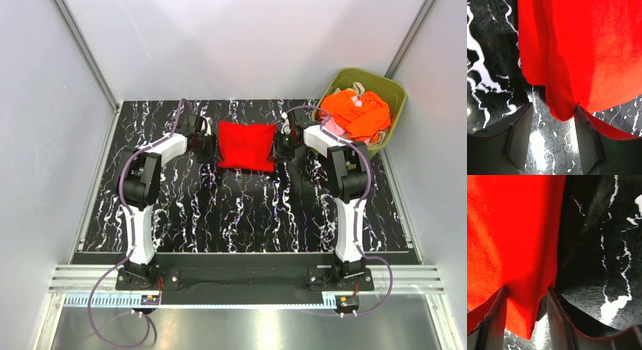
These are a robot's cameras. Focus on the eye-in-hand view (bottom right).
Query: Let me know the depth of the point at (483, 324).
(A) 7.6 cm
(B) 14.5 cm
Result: (A)
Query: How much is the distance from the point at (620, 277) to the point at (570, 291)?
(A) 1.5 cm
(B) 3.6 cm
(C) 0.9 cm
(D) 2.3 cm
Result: (B)
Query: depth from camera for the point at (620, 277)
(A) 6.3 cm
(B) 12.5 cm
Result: (B)
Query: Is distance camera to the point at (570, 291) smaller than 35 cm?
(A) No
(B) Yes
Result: (B)
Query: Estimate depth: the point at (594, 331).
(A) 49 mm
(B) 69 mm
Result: (B)
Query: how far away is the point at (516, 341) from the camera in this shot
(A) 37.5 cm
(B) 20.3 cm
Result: (B)
